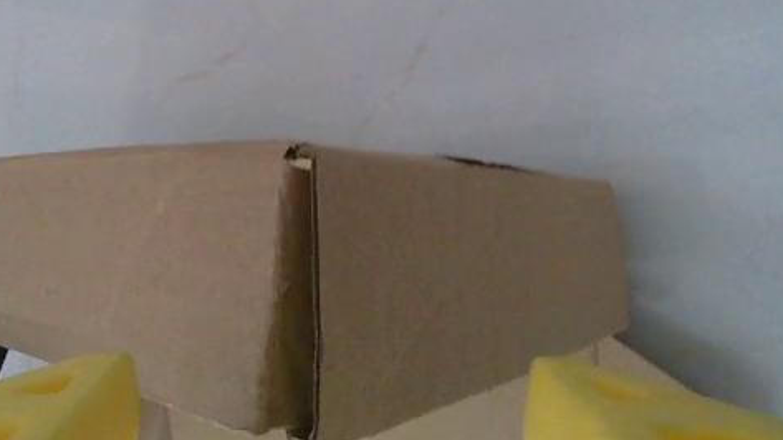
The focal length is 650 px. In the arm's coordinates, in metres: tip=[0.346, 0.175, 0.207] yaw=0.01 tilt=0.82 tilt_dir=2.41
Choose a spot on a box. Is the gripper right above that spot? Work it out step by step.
Box: pixel (323, 293)
Going straight down, the gripper lands at: (332, 384)
Error right in the image ≈ 0.002 m
Error up in the image ≈ 0.014 m
Image right, in the arm's axes = (cos(yaw), sin(yaw)) = (cos(0.01), sin(0.01)) = (1.000, 0.010)
Image up, in the arm's axes = (-sin(yaw), cos(yaw)) = (-0.010, 1.000)
Move = error right × image right + error up × image up = 0.002 × (1.000, 0.010) + 0.014 × (-0.010, 1.000) = (0.002, 0.014) m
Target = tip + move = (0.346, 0.175) + (0.002, 0.014) = (0.348, 0.189) m
Length of the move = √(0.002² + 0.014²) = 0.014 m
Lined up (within 0.02 m)? 0.014 < 0.02, so yes
